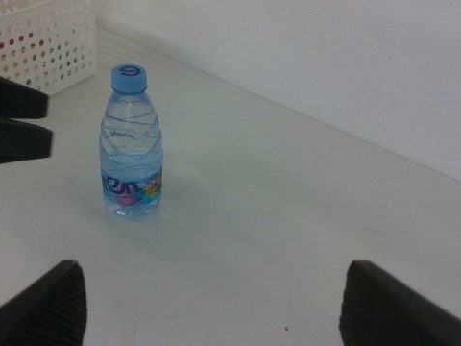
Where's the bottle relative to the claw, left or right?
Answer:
Left.
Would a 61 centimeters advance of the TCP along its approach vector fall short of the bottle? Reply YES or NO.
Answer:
NO.
